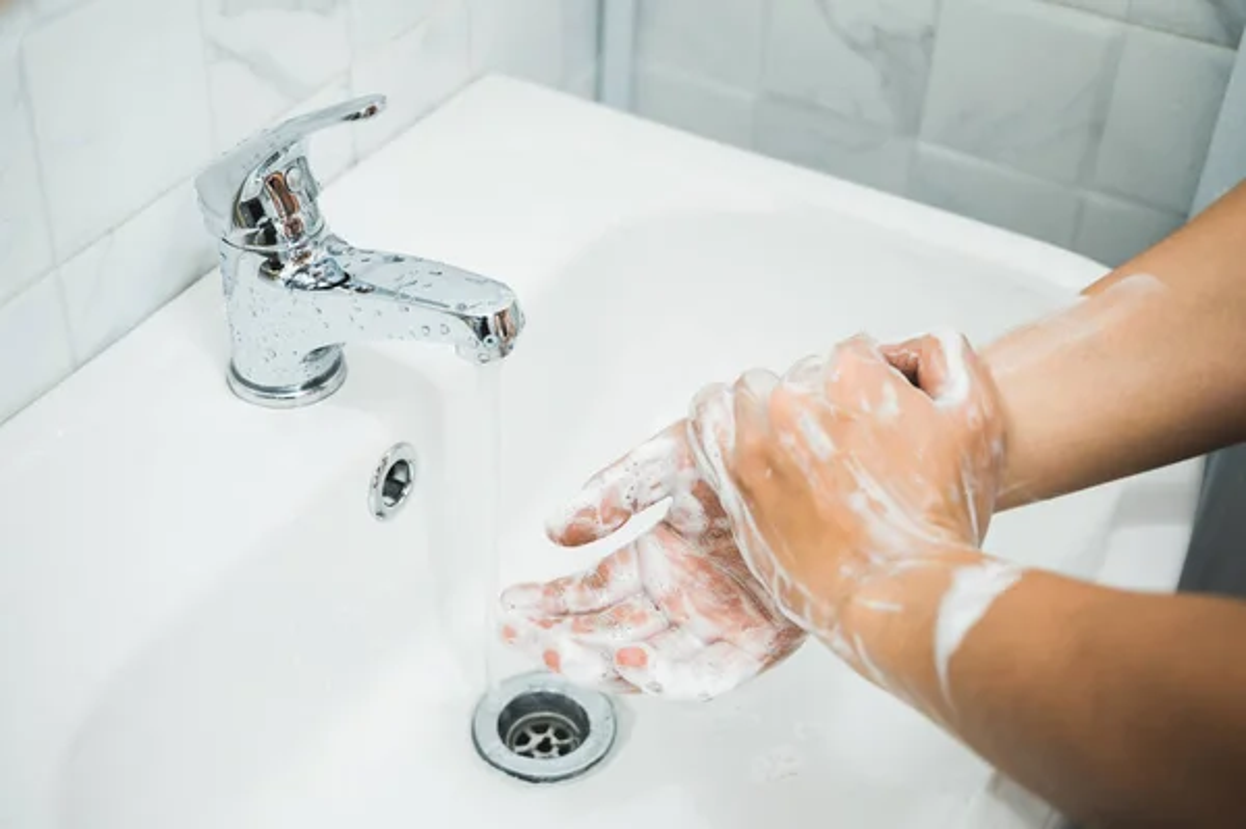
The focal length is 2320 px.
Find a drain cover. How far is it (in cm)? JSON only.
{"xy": [543, 728], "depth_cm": 110.4}
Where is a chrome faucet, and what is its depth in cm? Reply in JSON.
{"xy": [324, 275], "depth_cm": 100.5}
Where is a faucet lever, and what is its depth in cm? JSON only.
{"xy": [273, 179], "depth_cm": 98.3}
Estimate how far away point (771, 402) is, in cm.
92.2
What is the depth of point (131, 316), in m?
1.06
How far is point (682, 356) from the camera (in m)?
1.23
